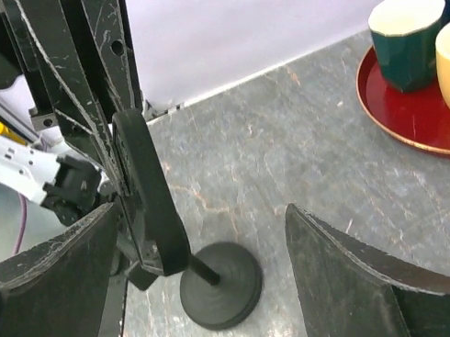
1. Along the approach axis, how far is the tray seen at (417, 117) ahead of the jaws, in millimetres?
272
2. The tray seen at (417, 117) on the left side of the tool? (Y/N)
N
